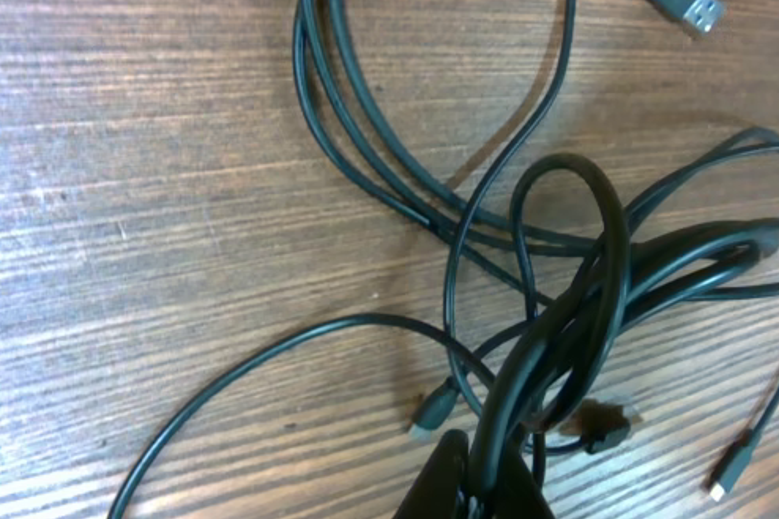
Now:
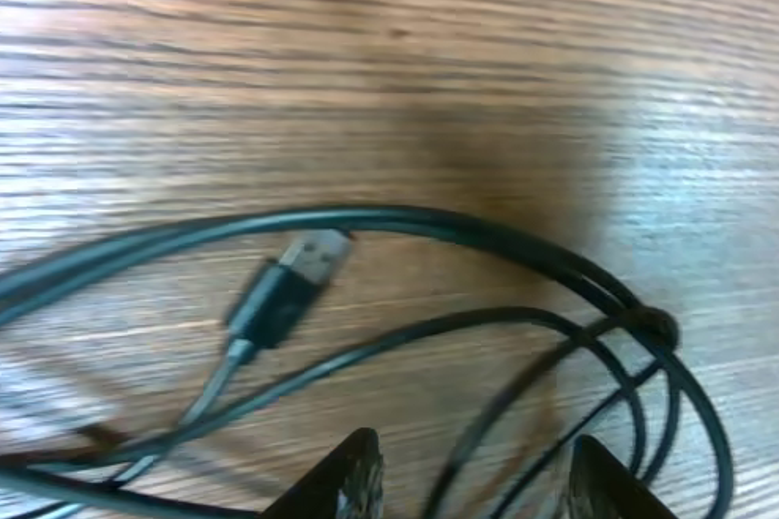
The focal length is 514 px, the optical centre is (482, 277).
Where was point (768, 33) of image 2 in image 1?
out of view
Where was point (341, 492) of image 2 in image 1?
on the gripper
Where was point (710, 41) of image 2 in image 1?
out of view
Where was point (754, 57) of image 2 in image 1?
out of view
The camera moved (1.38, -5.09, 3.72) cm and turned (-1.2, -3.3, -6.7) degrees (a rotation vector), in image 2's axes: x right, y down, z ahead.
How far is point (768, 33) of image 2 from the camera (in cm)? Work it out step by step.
In image 1: out of view, so can't triangulate
Depth ≈ 15.1 cm
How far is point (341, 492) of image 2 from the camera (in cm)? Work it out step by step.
In image 1: it moves with the camera, so can't triangulate
Depth ≈ 7.0 cm
